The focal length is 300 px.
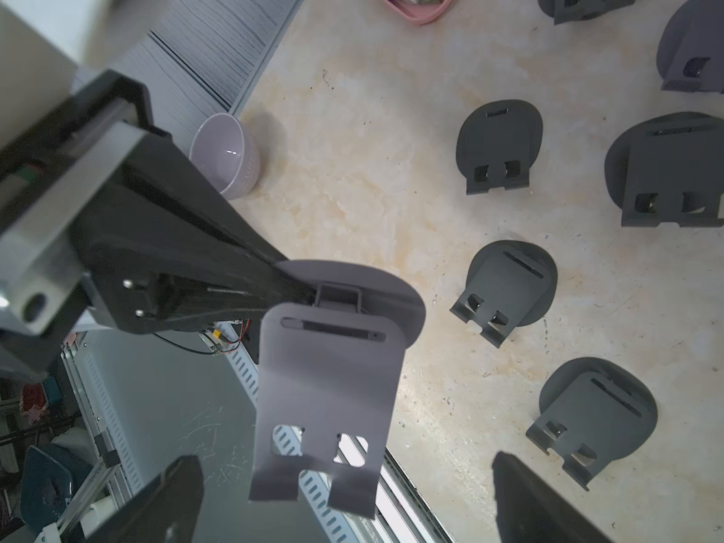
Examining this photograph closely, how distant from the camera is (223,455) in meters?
0.471

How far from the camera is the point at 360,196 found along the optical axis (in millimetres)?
408

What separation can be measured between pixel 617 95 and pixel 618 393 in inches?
9.93

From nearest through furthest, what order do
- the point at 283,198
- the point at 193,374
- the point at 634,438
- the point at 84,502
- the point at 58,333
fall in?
1. the point at 58,333
2. the point at 634,438
3. the point at 283,198
4. the point at 193,374
5. the point at 84,502

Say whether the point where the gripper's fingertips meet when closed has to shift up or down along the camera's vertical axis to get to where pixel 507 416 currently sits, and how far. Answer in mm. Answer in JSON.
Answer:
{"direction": "down", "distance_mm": 86}

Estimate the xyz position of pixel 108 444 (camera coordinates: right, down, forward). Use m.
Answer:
(-0.551, 0.349, 0.613)

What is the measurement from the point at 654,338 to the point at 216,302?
1.152 ft

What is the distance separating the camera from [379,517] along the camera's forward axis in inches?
14.30

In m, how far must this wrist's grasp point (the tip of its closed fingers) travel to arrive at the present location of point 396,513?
0.343

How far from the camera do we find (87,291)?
10.5 cm

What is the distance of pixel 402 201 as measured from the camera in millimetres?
383

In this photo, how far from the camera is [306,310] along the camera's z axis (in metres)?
0.116

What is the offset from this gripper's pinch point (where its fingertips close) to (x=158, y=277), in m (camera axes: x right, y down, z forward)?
(-0.073, -0.053, 0.018)

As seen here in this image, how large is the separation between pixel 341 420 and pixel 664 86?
0.370 m

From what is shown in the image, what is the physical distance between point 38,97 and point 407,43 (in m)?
0.404

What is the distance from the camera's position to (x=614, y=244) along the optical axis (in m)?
0.292

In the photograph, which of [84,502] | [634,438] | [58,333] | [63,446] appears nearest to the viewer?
[58,333]

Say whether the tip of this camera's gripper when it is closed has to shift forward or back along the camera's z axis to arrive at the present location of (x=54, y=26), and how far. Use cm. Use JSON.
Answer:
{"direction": "back", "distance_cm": 3.6}

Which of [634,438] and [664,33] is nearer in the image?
[634,438]

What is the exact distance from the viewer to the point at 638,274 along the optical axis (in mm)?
283

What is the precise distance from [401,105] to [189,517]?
41.5cm

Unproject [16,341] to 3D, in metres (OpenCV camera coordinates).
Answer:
(-0.102, 0.019, 0.084)

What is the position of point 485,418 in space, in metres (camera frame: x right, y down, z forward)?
(0.131, 0.148, 0.326)

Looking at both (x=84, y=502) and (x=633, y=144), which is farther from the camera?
(x=84, y=502)

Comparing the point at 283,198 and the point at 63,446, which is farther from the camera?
the point at 63,446

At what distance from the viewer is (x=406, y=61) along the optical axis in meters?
0.393

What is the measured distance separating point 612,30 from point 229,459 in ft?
2.236
